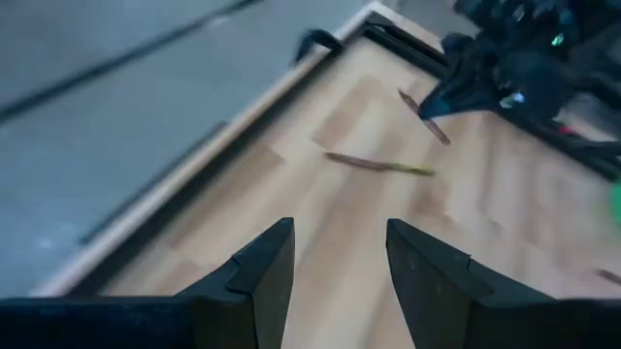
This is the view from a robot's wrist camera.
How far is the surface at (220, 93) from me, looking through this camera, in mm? 1634 mm.
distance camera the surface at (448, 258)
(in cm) 7.6 cm.
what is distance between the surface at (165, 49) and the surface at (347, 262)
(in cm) 177.3 cm.
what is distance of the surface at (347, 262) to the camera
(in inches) 14.2 in.
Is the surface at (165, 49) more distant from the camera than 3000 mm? No.
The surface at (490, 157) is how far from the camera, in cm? 55.3 cm.
